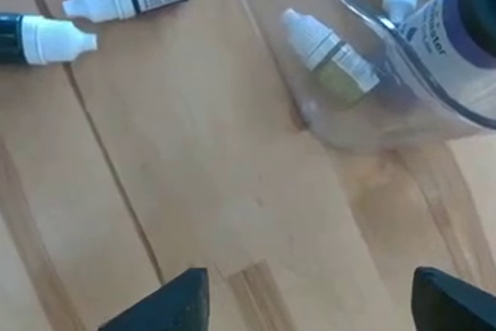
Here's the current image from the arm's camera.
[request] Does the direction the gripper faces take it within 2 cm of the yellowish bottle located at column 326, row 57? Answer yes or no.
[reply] No.
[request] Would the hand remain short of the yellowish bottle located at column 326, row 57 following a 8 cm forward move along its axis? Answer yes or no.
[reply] Yes.
